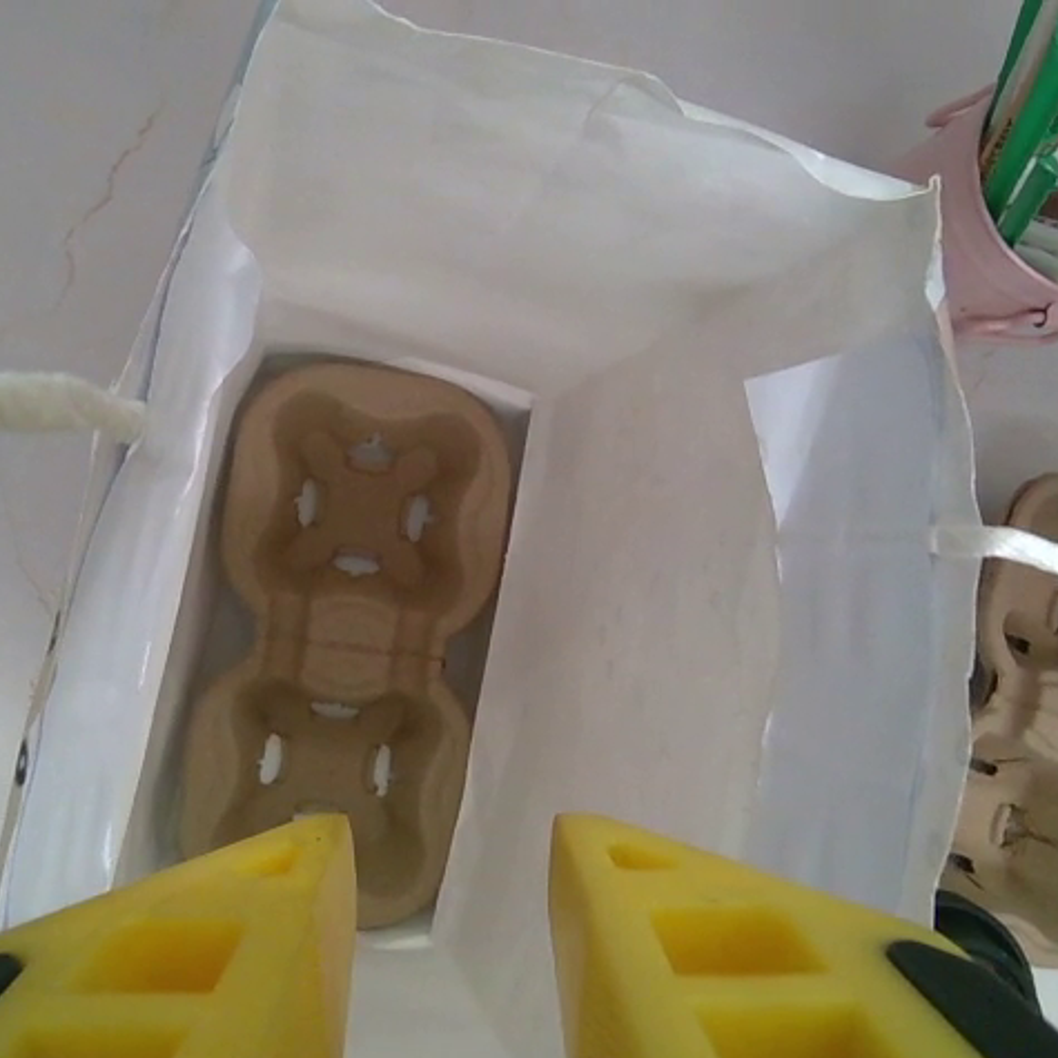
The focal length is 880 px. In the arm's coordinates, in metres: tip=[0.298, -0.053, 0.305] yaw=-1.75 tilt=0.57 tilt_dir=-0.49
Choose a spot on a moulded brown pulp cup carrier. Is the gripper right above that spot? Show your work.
Moulded brown pulp cup carrier: pixel (359, 613)
Spot straight below the gripper: (330, 682)
Gap right in the image ~ 0.011 m
Gap up in the image ~ 0.025 m
Image right, in the arm's axes = (cos(yaw), sin(yaw)) = (cos(-1.75), sin(-1.75)) = (-0.178, -0.984)
Image up, in the arm's axes = (-sin(yaw), cos(yaw)) = (0.984, -0.178)
Move = gap right * image right + gap up * image up = 0.011 * (-0.178, -0.984) + 0.025 * (0.984, -0.178) = (0.023, -0.015) m
New position = tip + move = (0.298, -0.053) + (0.023, -0.015) = (0.321, -0.068) m
Length of the move = sqrt(0.023**2 + (-0.015)**2) = 0.027 m
Lined up (within 0.02 m)? 0.027 >= 0.02, so no
